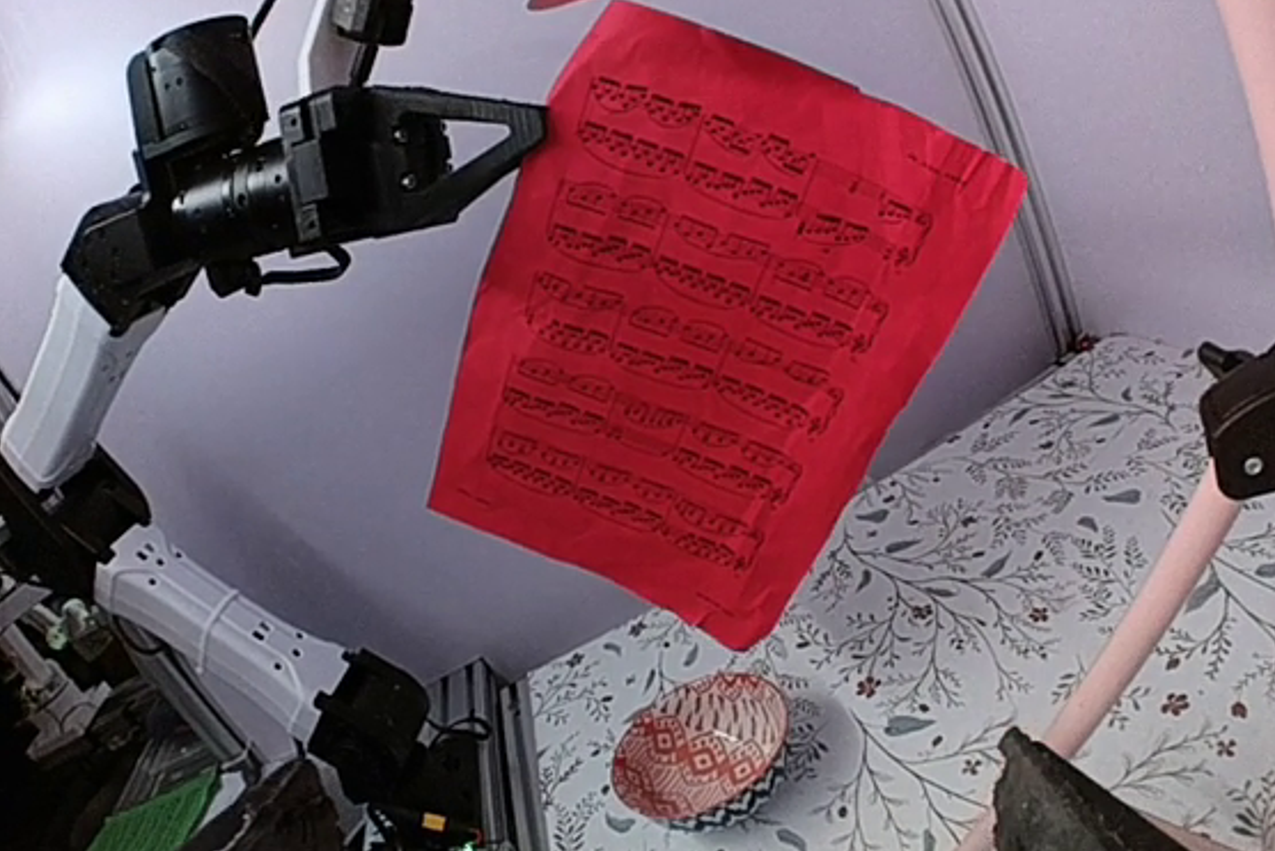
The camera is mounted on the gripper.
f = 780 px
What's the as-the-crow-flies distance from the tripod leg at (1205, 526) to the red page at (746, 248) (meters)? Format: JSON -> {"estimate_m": 0.213}
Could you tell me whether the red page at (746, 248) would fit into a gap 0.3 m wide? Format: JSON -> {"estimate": true}
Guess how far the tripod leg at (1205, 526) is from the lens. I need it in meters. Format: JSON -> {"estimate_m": 0.152}
